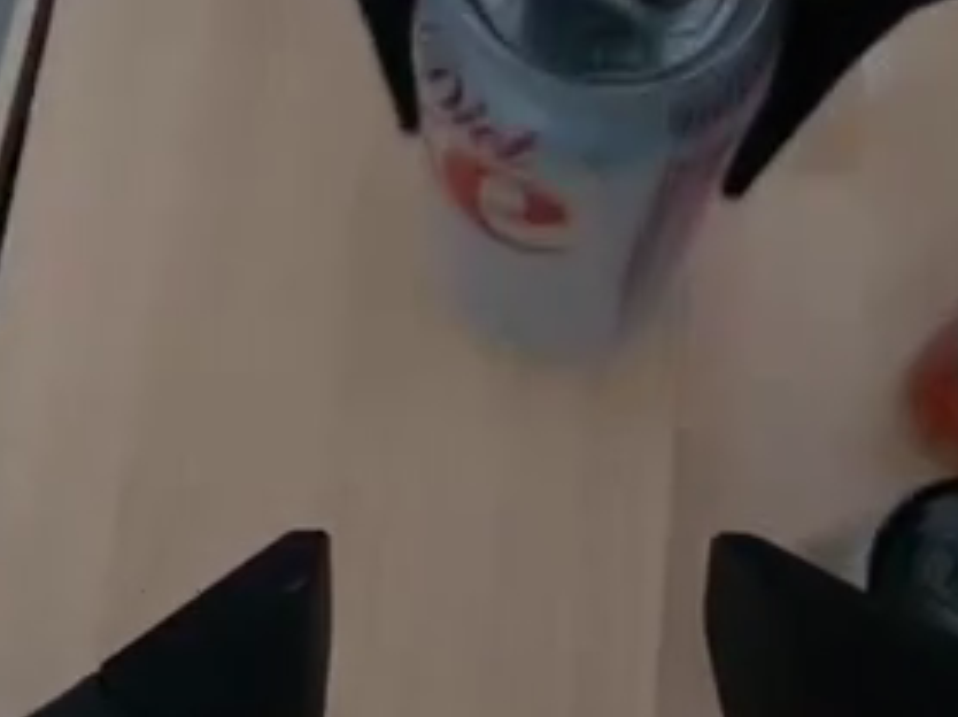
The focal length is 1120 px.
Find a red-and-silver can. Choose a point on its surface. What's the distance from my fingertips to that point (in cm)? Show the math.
Where the fingertips would meet: at (531, 592), depth ≈ 11.0 cm
Red-and-silver can: at (594, 63), depth ≈ 18.1 cm
Ahead = object depth - fingertip depth = 18.1 - 11.0 = 7.1 cm
Right of the fingertips ≈ 1.7 cm
Down from the fingertips ≈ -7.3 cm
Straight-line distance = sqrt(ahead^2 + right^2 + down^2) = sqrt(7.1^2 + 1.7^2 + (-7.3)^2) = 10.3 cm
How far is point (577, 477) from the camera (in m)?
0.29
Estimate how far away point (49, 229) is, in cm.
32.5
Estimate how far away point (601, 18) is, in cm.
18.2
